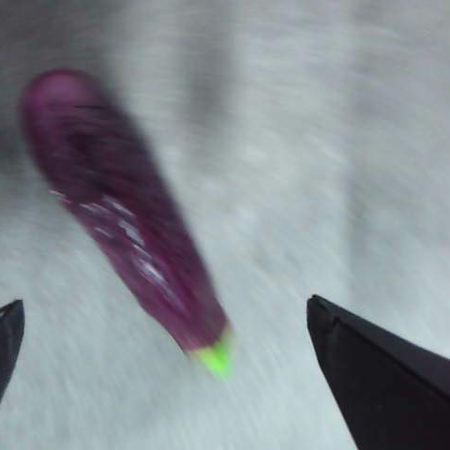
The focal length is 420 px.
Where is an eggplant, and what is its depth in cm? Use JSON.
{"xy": [127, 220], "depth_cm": 17.9}
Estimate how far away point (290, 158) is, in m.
0.258
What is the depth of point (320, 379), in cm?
28.4
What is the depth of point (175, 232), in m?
0.193
